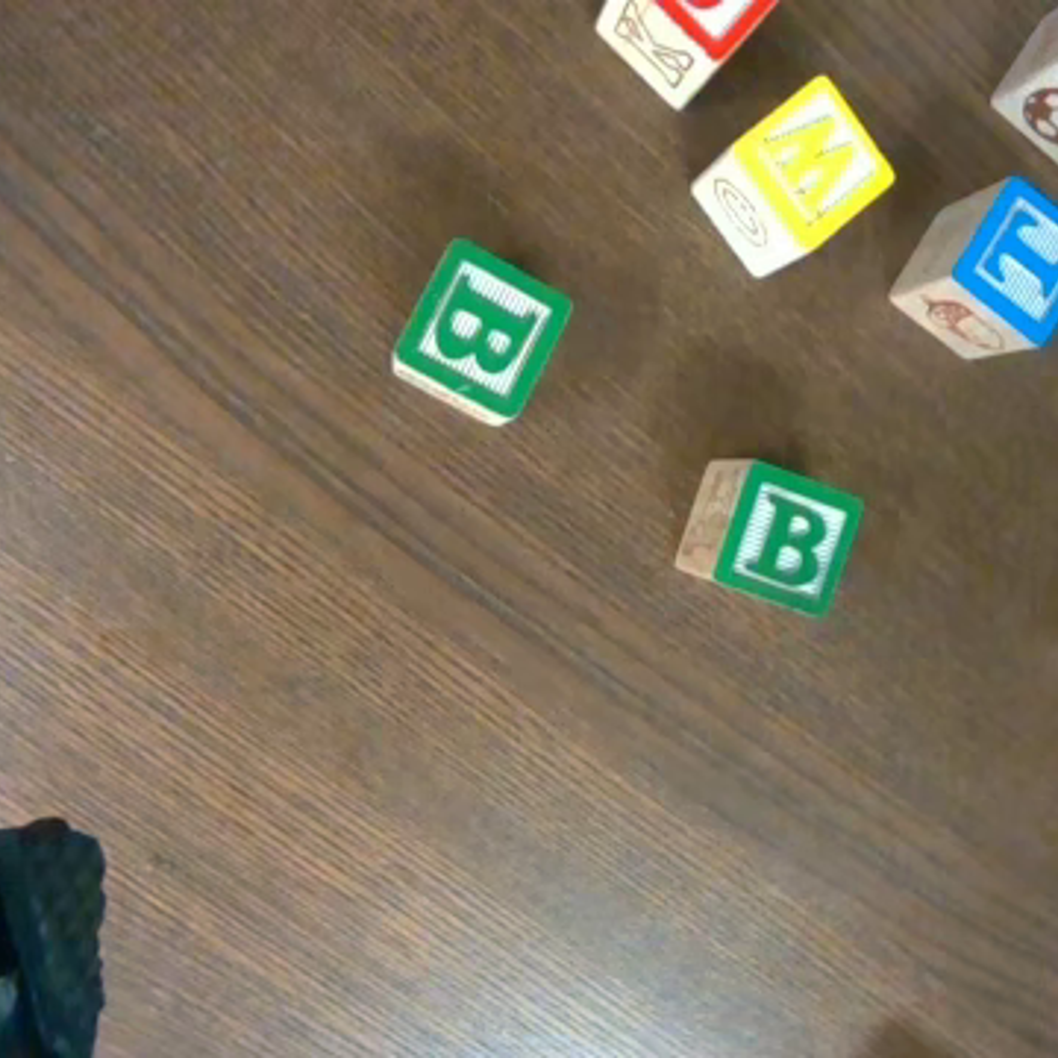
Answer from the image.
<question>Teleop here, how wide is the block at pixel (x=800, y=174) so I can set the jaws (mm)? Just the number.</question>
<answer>28</answer>
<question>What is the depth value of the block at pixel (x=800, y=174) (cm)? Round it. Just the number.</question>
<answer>22</answer>
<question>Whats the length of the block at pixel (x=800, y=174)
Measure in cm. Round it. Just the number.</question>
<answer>4</answer>
